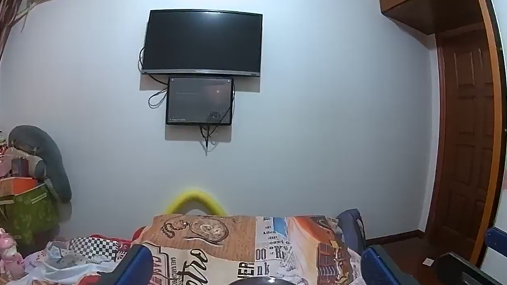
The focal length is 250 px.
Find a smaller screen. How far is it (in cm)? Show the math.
Location: (200, 101)
Edges: (165, 101), (233, 102)
Size in pixels = sqrt((233 - 165)^2 + (102 - 101)^2) = 68 px
Actual size: about 39.5 cm
Depth = focal length * actual size / size in pixels = 250 * 39.5 / 68 = 145.2 cm
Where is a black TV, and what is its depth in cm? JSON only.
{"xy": [202, 44], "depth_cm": 132.9}
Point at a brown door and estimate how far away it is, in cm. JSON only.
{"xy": [469, 141], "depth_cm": 152.1}
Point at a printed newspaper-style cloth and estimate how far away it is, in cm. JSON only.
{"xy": [184, 279], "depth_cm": 53.0}
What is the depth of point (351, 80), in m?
1.66
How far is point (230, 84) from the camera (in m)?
1.40
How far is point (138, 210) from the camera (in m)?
1.48
